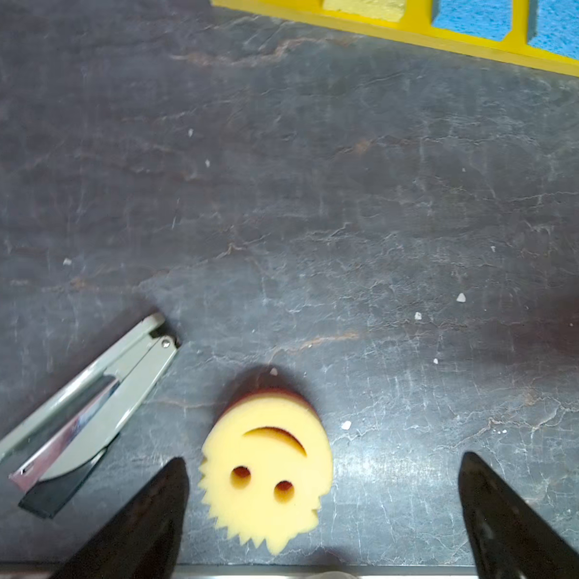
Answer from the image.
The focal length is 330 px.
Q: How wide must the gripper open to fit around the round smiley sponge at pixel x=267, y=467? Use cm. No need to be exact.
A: The round smiley sponge at pixel x=267, y=467 has a width of 10 cm.
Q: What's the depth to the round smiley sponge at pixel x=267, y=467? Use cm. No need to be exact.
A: Seen from the camera, the round smiley sponge at pixel x=267, y=467 lies at a depth of 24 cm.
